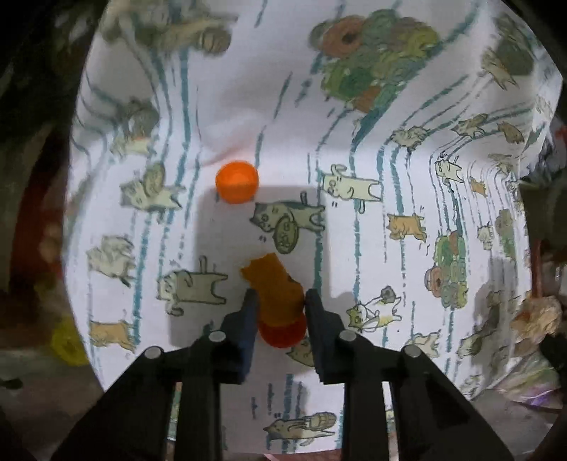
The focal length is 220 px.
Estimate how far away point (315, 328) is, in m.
0.088
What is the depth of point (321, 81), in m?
0.092
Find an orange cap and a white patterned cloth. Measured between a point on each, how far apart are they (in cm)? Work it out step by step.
Orange cap: pixel (237, 178), depth ≈ 14.4 cm
White patterned cloth: pixel (388, 127), depth ≈ 13.5 cm
Offset across the image ≈ 12.0 cm
Depth offset = 14.4 − 13.5 = 0.9 cm
Distance = √(offset across the image² + depth offset²) = √(12.0² + 0.9²) = 12.0 cm
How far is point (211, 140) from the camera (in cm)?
13.5
